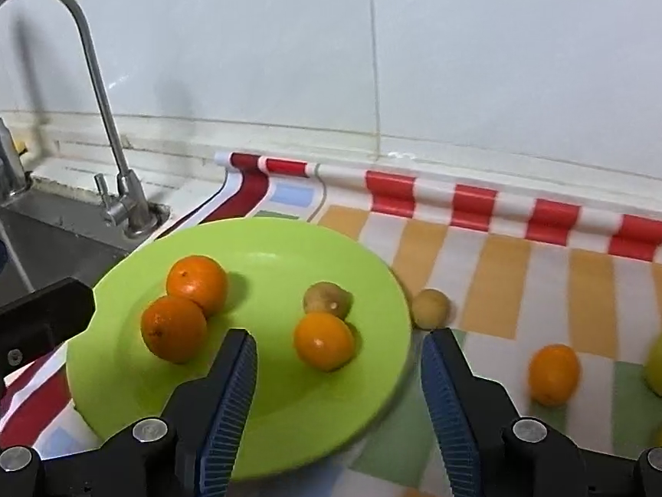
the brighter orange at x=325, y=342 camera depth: 25.9 centimetres
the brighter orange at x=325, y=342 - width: 3.7 centimetres
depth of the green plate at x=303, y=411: 24.0 centimetres
